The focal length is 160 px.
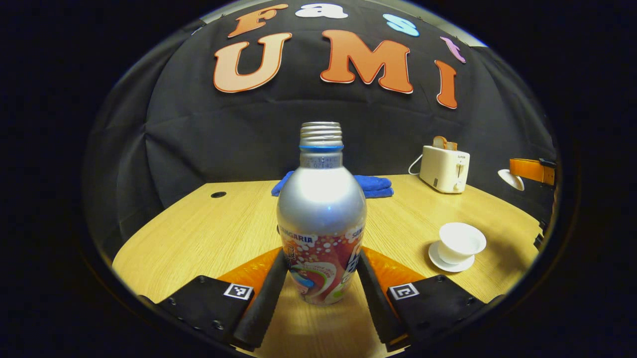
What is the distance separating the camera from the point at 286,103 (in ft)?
1.448

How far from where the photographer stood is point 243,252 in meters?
0.209

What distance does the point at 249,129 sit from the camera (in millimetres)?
465

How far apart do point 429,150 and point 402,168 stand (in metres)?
0.152

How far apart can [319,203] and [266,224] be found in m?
0.249

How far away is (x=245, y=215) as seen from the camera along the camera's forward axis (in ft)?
1.070

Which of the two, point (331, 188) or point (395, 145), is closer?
point (331, 188)

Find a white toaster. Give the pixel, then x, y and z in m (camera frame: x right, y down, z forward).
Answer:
(444, 168), at (0.410, -0.052, 0.401)

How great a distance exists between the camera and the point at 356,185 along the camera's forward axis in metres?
0.098

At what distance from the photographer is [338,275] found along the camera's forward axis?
10.0cm

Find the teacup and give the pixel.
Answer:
(460,242)

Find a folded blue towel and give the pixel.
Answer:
(373,185)

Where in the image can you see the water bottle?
(321, 219)

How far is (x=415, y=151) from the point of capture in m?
0.571

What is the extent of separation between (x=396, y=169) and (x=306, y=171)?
0.618 meters

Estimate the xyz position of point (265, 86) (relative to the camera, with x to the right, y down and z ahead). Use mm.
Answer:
(-173, -346, 401)

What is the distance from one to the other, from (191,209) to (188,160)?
28.4 centimetres

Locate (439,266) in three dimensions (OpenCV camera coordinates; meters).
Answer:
(0.163, 0.130, 0.140)

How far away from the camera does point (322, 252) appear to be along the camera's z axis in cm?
8.9

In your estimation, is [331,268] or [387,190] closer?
[331,268]

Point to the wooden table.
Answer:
(199, 233)

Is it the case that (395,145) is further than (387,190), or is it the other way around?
(395,145)
